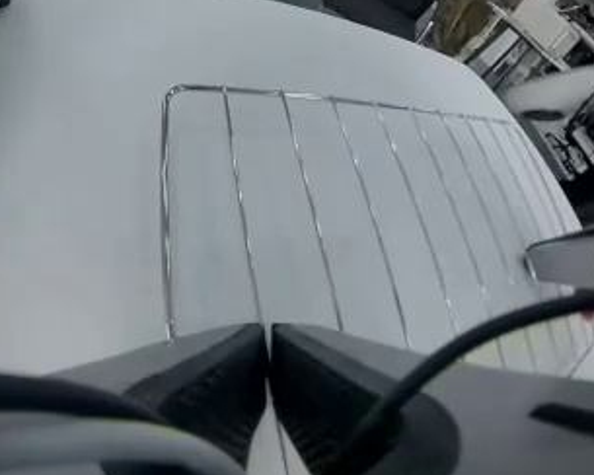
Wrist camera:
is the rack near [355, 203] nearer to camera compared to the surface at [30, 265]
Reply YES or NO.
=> NO
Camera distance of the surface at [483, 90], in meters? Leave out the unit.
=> 0.343
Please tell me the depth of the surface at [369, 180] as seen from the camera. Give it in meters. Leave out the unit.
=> 0.180
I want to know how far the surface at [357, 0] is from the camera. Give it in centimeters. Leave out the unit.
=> 116.8
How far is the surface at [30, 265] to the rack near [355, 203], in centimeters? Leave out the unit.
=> 16.1
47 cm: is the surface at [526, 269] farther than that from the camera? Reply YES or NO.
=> NO
